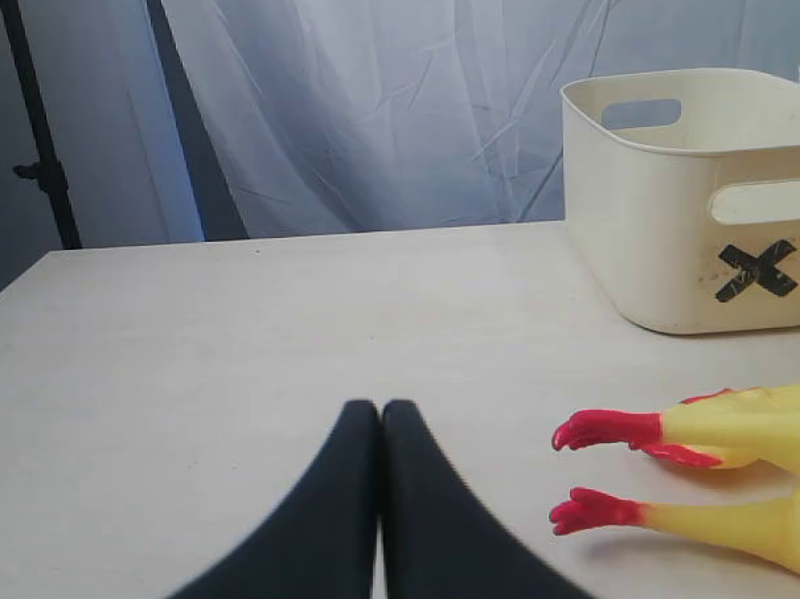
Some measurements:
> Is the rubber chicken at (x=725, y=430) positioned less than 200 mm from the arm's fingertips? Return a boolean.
false
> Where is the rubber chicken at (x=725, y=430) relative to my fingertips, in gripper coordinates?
188 mm right; 134 mm down; 204 mm forward
